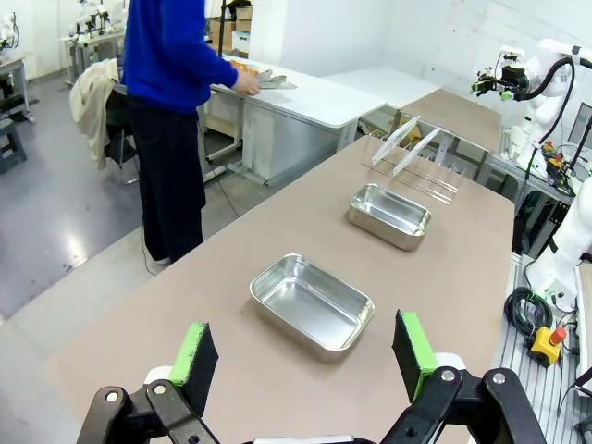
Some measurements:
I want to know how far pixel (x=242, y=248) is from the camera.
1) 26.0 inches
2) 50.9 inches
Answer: 1
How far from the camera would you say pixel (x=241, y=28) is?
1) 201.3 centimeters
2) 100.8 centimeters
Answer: 1
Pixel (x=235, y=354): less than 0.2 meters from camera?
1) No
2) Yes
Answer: 1
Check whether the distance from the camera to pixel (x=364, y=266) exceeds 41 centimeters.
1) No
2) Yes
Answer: 2
